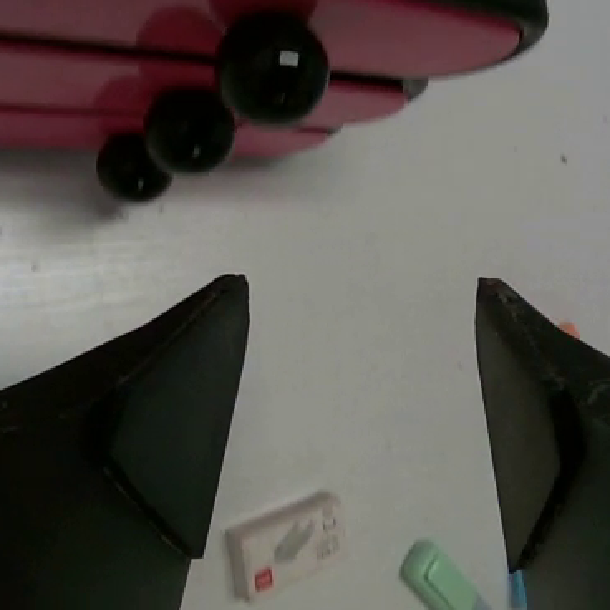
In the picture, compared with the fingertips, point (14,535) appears lower.
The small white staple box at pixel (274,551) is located 21 centimeters from the end effector's fingertips.
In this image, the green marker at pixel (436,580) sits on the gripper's right.
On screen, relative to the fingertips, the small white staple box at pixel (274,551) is lower.
